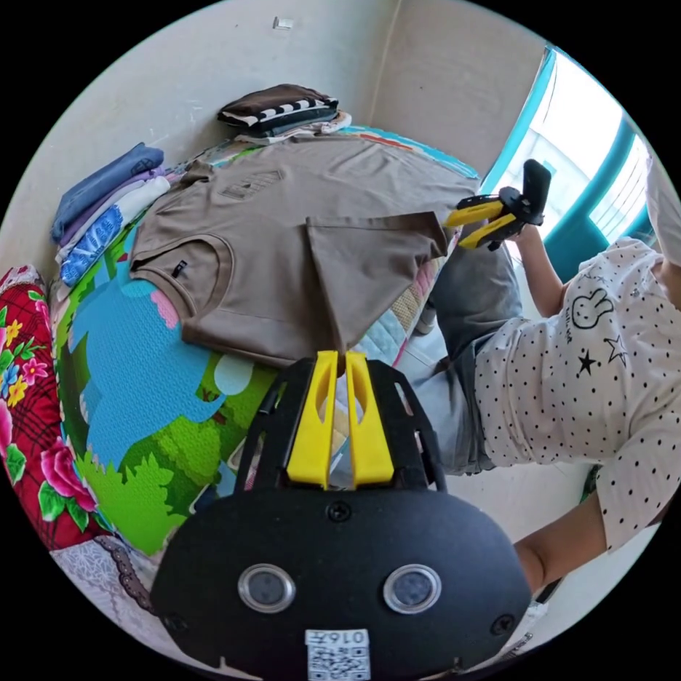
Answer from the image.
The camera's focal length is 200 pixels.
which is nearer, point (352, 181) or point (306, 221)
Point (306, 221).
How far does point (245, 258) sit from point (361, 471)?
28.6 cm.
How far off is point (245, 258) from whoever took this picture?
25.4 cm.
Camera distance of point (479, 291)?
46.4 cm.
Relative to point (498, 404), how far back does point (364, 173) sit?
9.2 cm.
